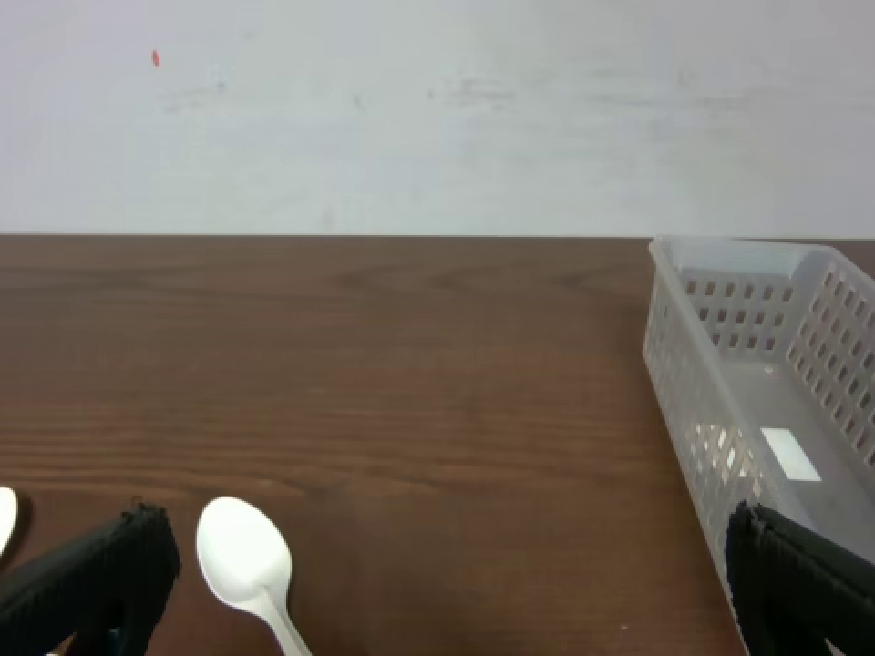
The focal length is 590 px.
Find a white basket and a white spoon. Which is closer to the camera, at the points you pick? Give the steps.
White basket: pixel (790, 348), depth ≈ 42.3 cm
White spoon: pixel (243, 553), depth ≈ 27.4 cm
Depths: 27.4 < 42.3
Closer to the camera: white spoon
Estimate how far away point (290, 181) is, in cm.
57.4
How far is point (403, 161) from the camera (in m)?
0.570
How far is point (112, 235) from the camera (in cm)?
58.8
